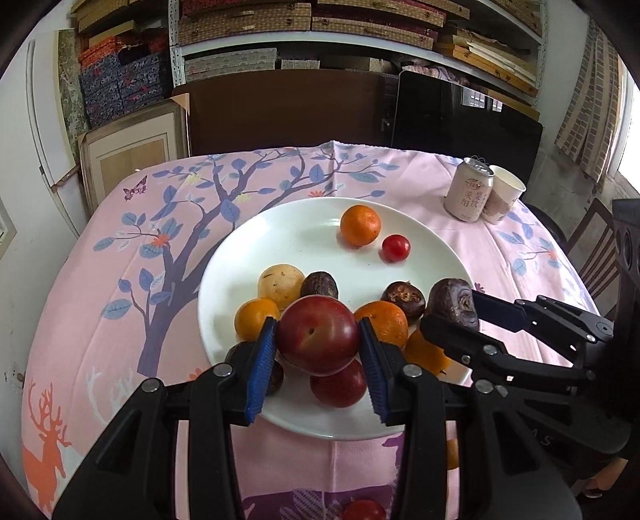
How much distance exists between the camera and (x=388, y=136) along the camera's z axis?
0.958 metres

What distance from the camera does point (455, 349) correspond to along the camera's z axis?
0.108 metres

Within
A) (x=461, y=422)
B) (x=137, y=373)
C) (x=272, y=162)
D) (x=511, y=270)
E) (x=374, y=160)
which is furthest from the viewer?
(x=374, y=160)

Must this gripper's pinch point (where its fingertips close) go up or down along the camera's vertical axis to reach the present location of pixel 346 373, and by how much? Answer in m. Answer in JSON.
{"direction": "down", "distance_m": 0.034}

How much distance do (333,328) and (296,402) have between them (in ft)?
0.297

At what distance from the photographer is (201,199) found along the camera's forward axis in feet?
1.102

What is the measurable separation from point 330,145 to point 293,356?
472 millimetres

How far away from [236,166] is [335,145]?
0.674ft

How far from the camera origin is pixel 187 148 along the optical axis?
824 mm

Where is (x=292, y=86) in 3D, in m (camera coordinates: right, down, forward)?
(-0.097, -0.702, 0.790)

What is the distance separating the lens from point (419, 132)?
0.863m

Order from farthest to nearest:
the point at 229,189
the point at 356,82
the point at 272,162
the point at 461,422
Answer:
the point at 356,82 → the point at 272,162 → the point at 229,189 → the point at 461,422

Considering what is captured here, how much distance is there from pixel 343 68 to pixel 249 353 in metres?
1.155

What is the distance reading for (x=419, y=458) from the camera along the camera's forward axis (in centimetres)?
4.1

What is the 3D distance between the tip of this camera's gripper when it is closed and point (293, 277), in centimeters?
7.7

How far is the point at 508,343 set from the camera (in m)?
0.198

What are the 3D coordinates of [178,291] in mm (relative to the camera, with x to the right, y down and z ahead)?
(-145, 29, 228)

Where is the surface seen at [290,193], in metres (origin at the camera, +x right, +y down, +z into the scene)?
(-0.039, -0.103, 0.353)

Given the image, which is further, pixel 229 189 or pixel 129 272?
pixel 229 189

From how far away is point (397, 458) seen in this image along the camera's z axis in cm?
13.6

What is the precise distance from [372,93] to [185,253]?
971 mm

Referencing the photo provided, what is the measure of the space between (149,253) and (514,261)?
50.6 centimetres

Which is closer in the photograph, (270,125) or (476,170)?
(476,170)

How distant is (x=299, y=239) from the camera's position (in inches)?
10.85

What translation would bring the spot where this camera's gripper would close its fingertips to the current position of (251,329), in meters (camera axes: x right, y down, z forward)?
(-0.047, 0.013, 0.040)

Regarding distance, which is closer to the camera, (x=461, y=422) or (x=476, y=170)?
(x=461, y=422)

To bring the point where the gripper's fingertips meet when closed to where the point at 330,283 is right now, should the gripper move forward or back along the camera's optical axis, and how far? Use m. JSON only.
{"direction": "forward", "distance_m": 0.069}
